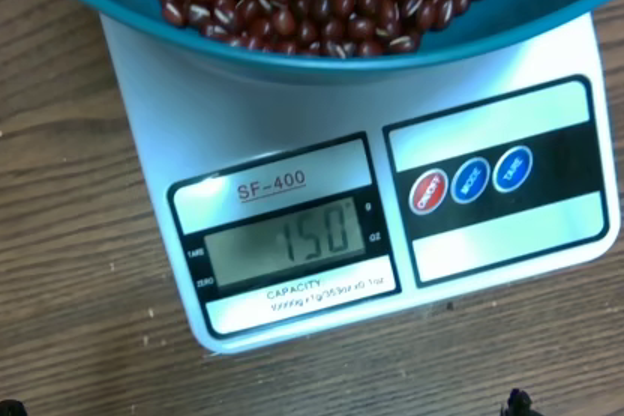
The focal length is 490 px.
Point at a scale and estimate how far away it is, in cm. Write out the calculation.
Position in the image: (392, 182)
Edges: (149, 190), (602, 77)
Apparent size = √((602 − 149)² + (190 − 77)²) = 467 px
Physical size ≈ 15.2 cm
Distance = focal length × physical size / apparent size = 490 × 15.2 / 467 = 15.9 cm
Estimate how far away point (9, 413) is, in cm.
8.9
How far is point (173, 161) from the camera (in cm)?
16.0
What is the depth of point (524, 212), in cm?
16.4
